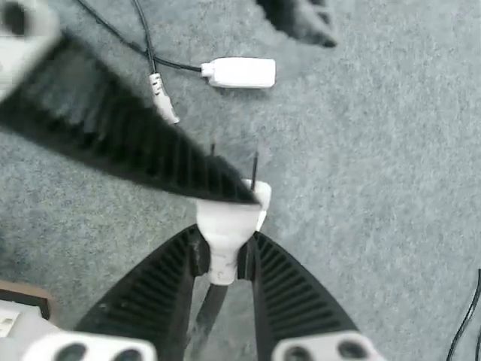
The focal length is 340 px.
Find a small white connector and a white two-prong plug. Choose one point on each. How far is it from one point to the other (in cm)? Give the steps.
Small white connector: pixel (249, 73), depth ≈ 26.4 cm
White two-prong plug: pixel (228, 225), depth ≈ 11.5 cm
Difference across the image ≈ 9.9 cm
Depth difference = 26.4 - 11.5 = 14.9 cm
Distance = √(difference across the image² + depth difference²) = √(9.9² + 14.9²) = 17.9 cm
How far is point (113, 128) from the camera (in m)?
0.074
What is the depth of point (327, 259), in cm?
33.7
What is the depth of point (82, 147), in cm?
7.0
